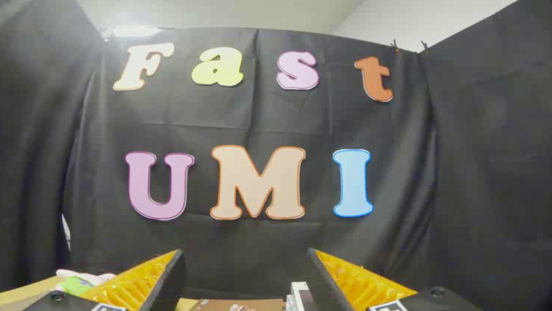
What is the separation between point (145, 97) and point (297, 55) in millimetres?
787

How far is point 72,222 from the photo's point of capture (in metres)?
0.79

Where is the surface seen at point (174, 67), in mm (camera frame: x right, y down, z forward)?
(-503, -520, 1092)

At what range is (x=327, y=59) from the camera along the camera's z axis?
3.737 feet

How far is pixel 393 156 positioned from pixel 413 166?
107mm

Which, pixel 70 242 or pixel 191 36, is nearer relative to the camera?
pixel 70 242

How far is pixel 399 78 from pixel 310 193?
2.750 ft

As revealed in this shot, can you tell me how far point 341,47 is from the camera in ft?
3.86

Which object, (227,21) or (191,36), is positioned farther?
(227,21)

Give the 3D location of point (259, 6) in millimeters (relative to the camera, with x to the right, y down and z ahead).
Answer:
(-141, -2034, 2389)

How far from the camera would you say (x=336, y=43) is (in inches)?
46.72

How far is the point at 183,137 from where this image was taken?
0.99 m

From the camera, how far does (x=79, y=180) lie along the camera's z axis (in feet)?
2.84

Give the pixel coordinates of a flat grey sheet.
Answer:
(7,309)

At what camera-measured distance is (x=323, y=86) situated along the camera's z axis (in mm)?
1083

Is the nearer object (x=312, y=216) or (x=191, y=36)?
(x=312, y=216)

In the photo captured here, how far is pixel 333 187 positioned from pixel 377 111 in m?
0.46

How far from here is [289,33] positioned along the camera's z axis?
1.18 m
